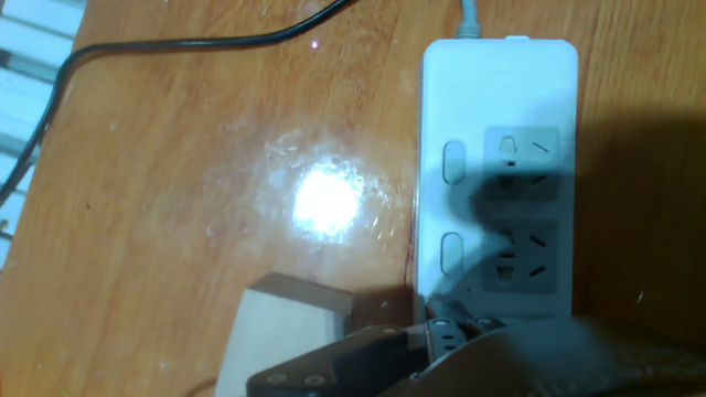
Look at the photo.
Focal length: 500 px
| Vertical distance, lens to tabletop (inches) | 10.4 |
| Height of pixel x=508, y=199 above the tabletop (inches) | 2.1 |
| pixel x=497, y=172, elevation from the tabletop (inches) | 2.1 |
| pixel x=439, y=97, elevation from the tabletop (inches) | 1.7 |
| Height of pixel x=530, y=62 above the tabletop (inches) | 2.0 |
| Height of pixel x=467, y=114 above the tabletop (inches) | 1.9 |
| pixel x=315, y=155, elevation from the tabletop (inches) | 0.0 |
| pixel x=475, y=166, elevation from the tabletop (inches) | 2.0 |
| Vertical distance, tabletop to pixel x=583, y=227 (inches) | 0.0 |
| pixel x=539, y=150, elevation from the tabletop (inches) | 2.1 |
